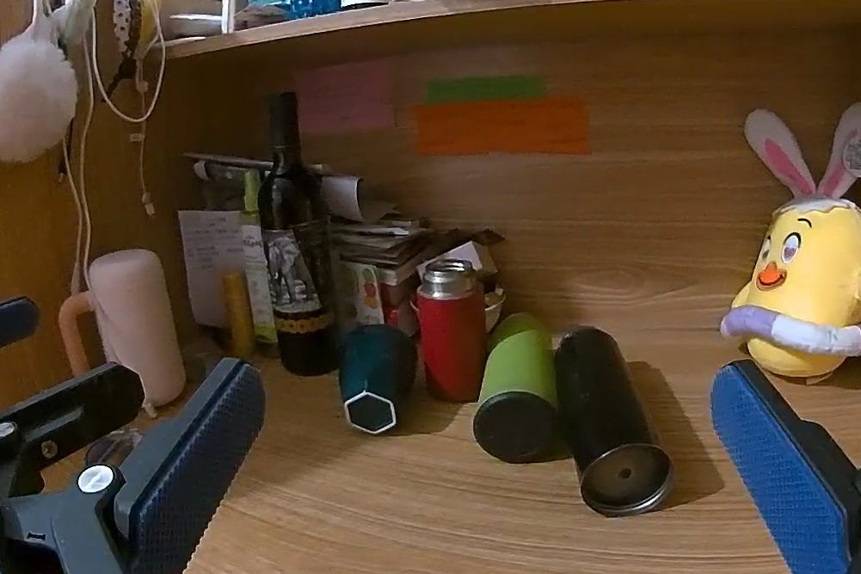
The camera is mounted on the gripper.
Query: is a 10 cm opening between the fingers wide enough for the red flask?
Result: yes
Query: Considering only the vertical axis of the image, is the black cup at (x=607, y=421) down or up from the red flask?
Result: down
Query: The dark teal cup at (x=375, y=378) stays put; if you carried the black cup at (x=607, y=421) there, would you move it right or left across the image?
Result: left
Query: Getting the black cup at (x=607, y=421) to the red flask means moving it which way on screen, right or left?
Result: left
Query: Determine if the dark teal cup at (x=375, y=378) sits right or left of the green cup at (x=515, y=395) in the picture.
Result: left
